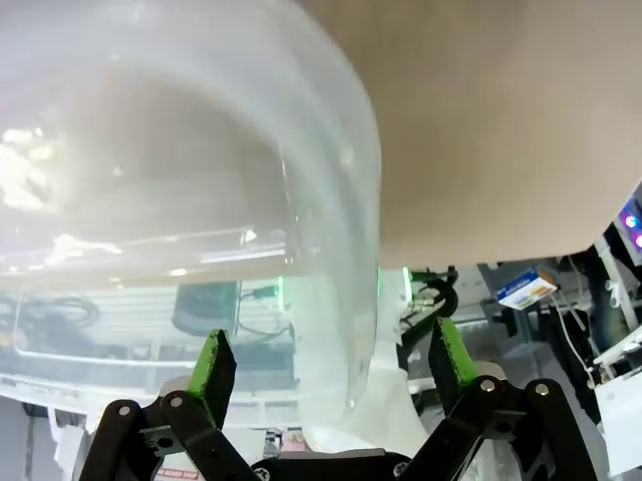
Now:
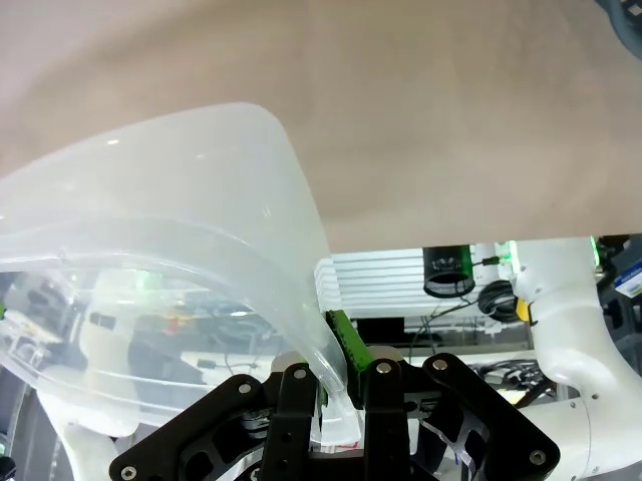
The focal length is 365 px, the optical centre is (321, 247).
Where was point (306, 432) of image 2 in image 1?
on the gripper
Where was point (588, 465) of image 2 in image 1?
out of view
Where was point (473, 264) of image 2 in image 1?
[240, 297]
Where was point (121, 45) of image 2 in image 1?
out of view
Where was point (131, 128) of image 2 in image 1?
out of view
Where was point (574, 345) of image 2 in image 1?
[340, 424]
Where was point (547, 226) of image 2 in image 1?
[237, 262]
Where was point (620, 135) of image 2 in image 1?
[293, 84]
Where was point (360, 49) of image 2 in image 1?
out of view
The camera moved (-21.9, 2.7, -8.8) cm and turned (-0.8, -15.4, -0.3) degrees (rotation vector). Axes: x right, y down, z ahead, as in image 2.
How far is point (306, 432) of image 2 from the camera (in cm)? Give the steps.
In image 1: it moves with the camera, so can't triangulate
Depth by eye ~ 9.0 cm
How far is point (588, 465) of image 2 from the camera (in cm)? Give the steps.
In image 1: out of view, so can't triangulate
Depth by eye ~ 28.8 cm
